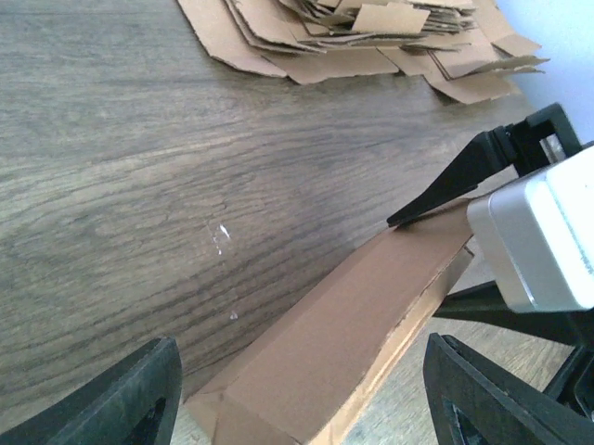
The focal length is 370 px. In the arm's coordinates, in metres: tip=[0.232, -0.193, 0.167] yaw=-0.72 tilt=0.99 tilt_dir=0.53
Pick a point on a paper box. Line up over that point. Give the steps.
Paper box: pixel (393, 273)
Going straight down, the gripper lands at: (191, 390)
Error right in the picture ≈ 0.069 m
Error up in the picture ≈ 0.049 m
Picture right, in the arm's axes = (cos(yaw), sin(yaw)) = (cos(-0.72), sin(-0.72)) = (0.752, -0.659)
Picture up, in the arm's axes = (-sin(yaw), cos(yaw)) = (0.659, 0.752)
Move = error right × picture right + error up × picture up = 0.069 × (0.752, -0.659) + 0.049 × (0.659, 0.752) = (0.084, -0.009) m
New position = tip + move = (0.232, -0.193) + (0.084, -0.009) = (0.316, -0.202) m
Length of the move = √(0.084² + (-0.009)²) = 0.084 m
Lined up before the move (within 0.02 m)? 0.084 ≥ 0.02, so no
